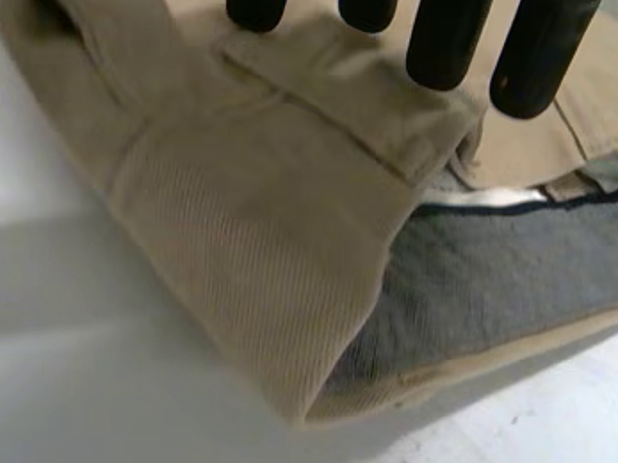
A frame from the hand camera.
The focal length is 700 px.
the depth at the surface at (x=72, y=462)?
It's about 10.9 cm away.
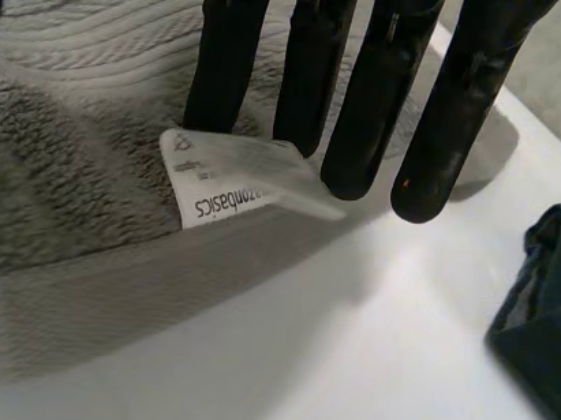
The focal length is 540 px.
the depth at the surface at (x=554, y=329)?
It's about 16.3 cm away.
